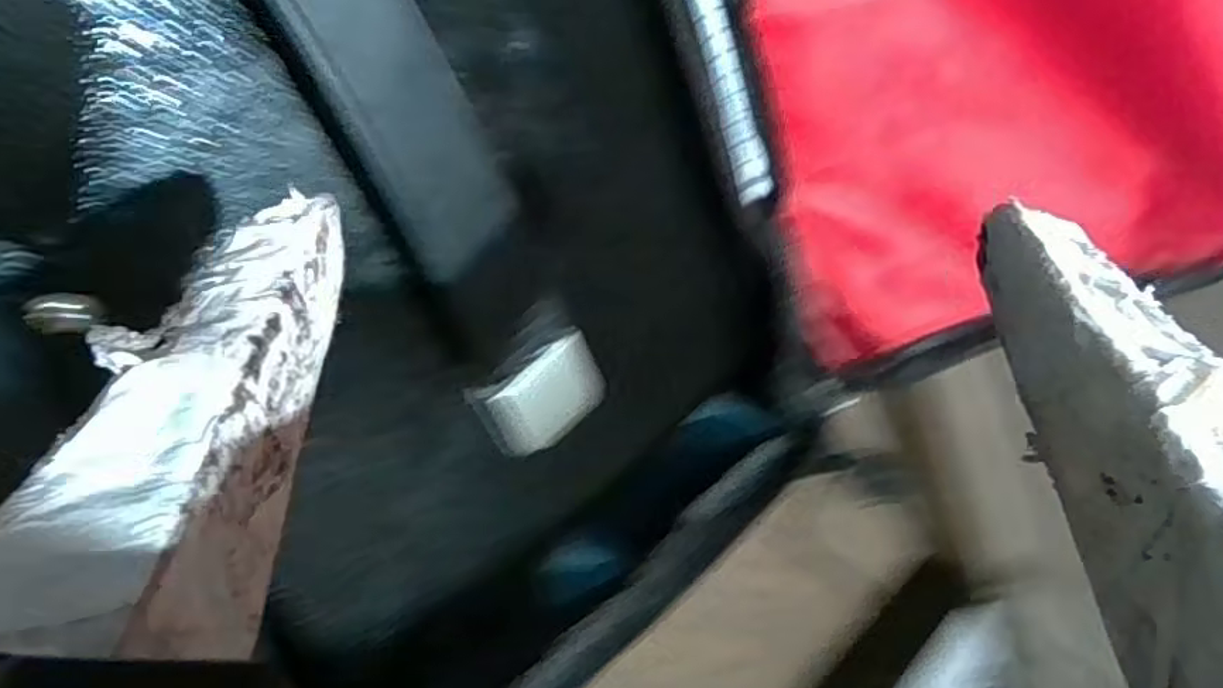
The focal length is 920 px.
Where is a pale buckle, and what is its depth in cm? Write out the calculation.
Location: (537, 396)
Endpoints: (493, 431), (596, 365)
Size in pixels = √((596 - 493)² + (431 - 365)²) = 122 px
Physical size ≈ 3.4 cm
Distance = focal length × physical size / size in pixels = 920 × 3.4 / 122 = 25.6 cm
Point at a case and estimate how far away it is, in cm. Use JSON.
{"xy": [558, 96], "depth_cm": 23.5}
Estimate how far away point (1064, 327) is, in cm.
10.1
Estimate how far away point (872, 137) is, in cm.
27.4
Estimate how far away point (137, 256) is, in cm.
18.9
